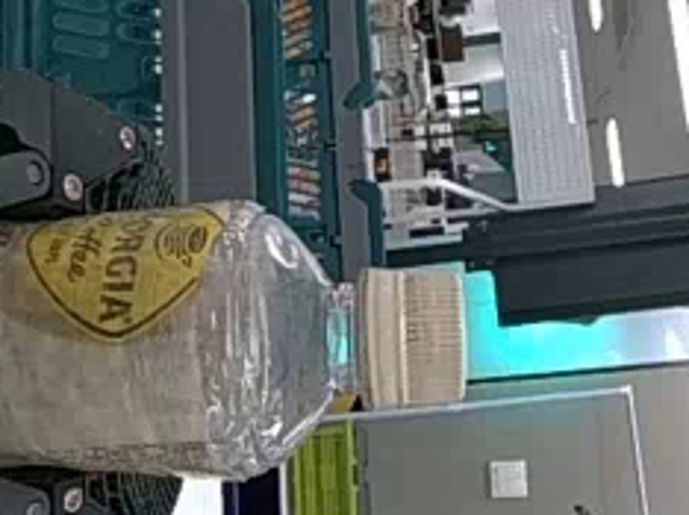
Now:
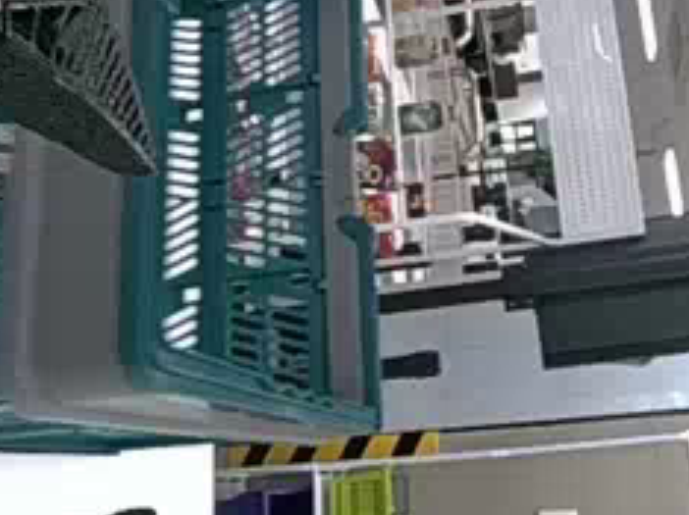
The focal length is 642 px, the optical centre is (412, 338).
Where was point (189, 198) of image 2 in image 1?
hidden
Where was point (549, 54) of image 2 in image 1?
[507, 25]
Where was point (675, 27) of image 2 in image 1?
out of view
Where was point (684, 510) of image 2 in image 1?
[622, 458]
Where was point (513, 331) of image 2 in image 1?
[471, 291]
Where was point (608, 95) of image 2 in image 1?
[562, 68]
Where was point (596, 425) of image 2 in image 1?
[543, 381]
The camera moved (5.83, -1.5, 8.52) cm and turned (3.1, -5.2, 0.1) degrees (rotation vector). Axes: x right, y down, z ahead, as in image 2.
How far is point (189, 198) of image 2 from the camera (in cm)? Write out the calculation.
Same point in image 1: hidden, so can't triangulate
Depth by eye ≈ 56.5 cm
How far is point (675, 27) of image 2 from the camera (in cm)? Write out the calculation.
Same point in image 1: out of view, so can't triangulate
Depth by eye ≈ 560.5 cm
